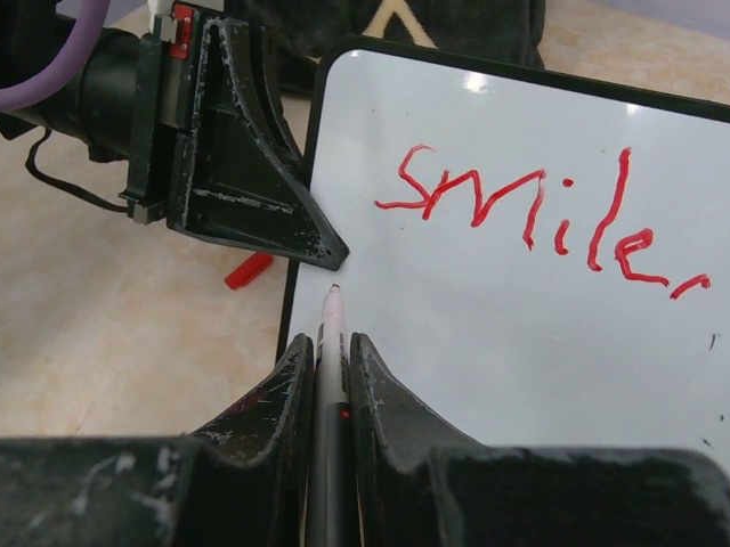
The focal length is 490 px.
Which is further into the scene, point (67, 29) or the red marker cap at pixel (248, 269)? The red marker cap at pixel (248, 269).
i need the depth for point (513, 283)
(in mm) About 222 mm.
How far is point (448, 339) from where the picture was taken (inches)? About 9.5 in.
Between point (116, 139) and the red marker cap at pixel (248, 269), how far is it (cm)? About 15.9 cm.
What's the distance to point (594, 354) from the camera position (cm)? About 22.0 cm.
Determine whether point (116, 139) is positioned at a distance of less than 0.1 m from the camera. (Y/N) N.
